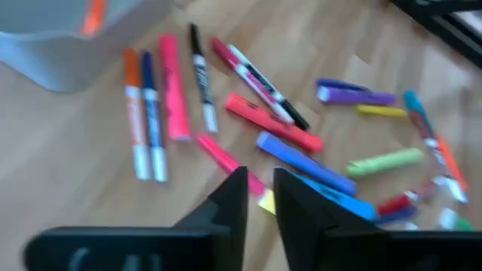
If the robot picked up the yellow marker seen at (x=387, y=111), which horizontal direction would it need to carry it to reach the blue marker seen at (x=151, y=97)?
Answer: Left.
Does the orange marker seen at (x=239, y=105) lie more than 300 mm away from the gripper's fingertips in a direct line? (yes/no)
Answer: No.
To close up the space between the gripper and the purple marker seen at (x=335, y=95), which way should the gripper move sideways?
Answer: Right.
